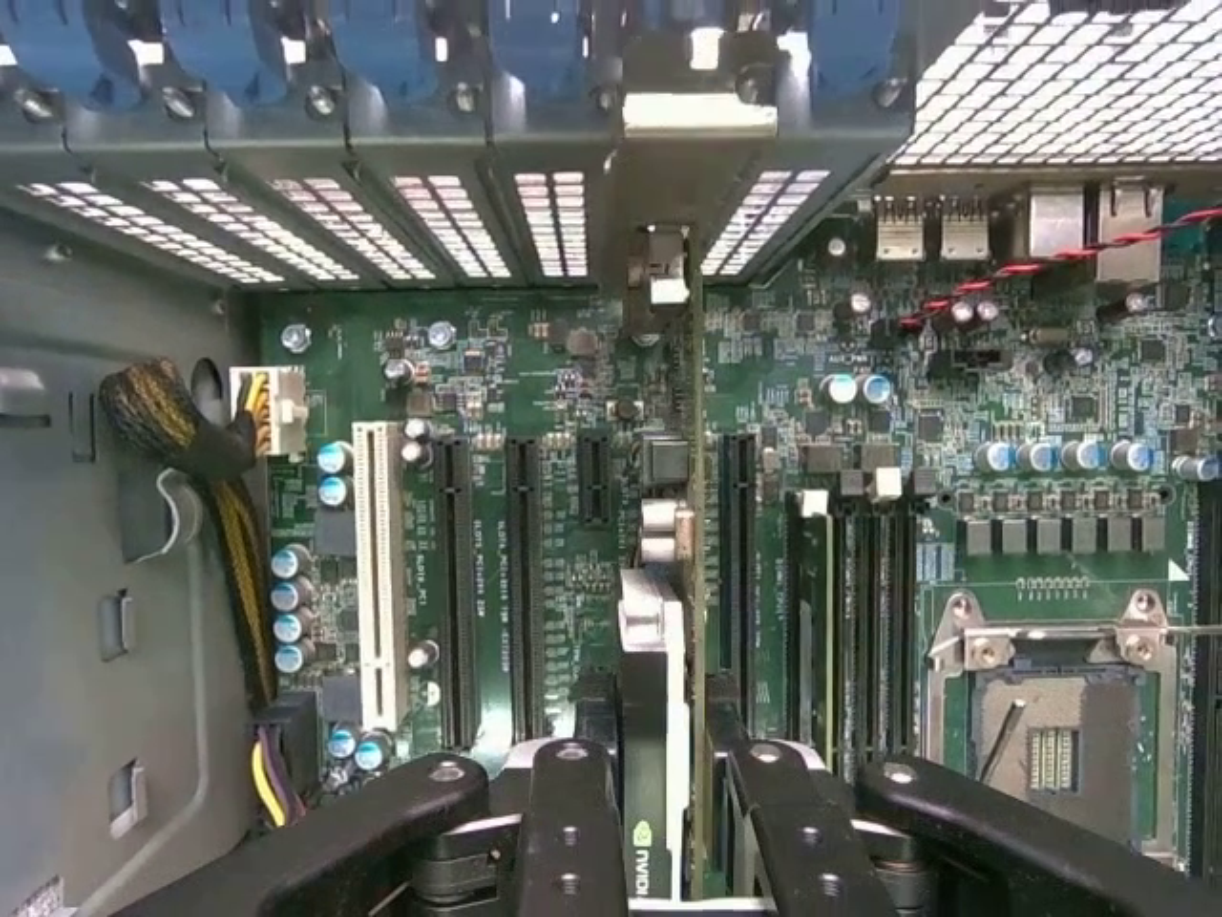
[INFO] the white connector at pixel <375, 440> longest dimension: 85 millimetres
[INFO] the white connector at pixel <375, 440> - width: 12 millimetres
